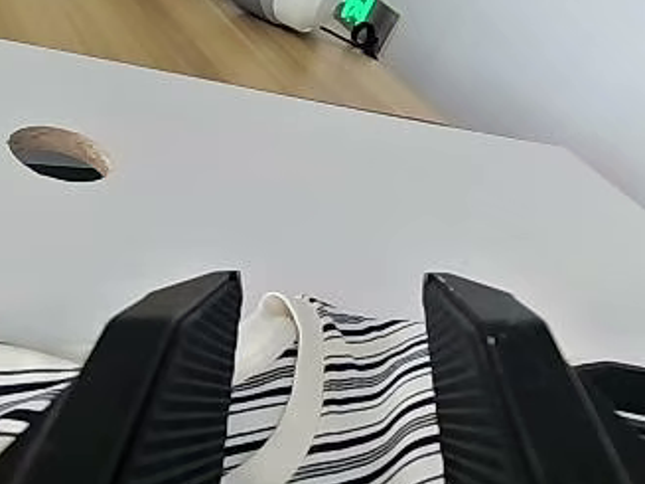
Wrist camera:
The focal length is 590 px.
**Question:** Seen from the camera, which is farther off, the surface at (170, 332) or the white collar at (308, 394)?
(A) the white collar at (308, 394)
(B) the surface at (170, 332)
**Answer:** A

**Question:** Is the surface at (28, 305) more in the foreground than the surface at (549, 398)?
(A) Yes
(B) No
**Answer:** B

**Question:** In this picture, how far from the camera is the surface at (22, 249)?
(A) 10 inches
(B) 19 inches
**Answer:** A

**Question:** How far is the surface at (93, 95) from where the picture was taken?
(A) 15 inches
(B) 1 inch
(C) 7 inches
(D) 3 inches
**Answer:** A

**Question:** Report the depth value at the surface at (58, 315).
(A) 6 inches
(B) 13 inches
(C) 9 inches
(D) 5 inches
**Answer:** C

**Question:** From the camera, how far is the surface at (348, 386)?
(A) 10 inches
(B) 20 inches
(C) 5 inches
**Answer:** A

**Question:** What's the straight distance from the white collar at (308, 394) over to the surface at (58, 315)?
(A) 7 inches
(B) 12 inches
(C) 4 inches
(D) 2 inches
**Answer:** C

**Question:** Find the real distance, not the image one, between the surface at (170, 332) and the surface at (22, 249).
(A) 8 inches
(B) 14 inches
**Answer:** A

